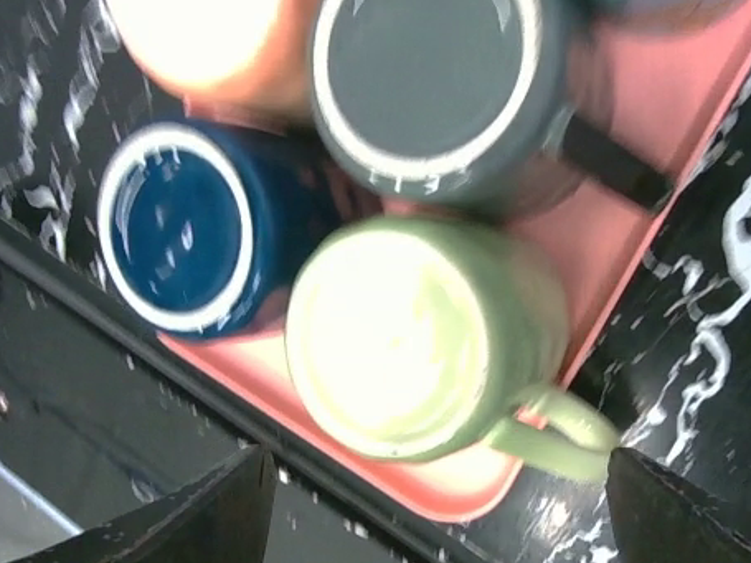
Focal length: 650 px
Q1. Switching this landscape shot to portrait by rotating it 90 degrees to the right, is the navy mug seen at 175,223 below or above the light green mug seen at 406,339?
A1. above

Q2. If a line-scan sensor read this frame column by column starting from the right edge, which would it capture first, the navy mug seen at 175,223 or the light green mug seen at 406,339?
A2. the light green mug

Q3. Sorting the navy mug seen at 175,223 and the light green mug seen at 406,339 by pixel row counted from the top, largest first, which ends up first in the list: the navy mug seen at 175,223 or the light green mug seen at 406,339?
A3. the light green mug

